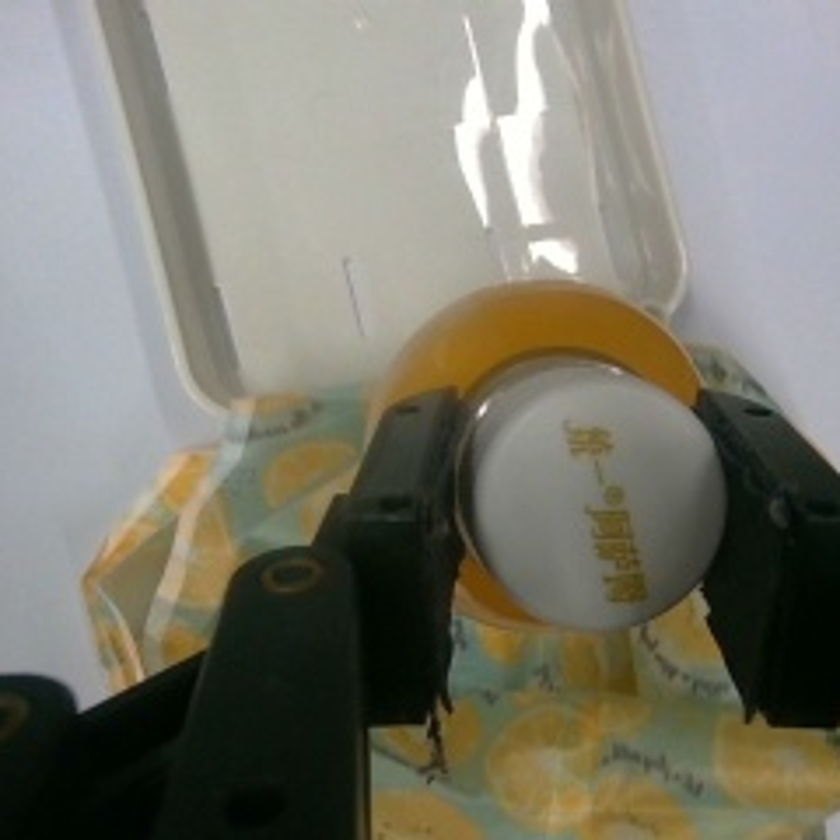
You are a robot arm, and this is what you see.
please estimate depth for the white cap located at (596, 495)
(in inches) About 3 in.
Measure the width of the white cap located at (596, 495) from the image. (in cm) About 3 cm.
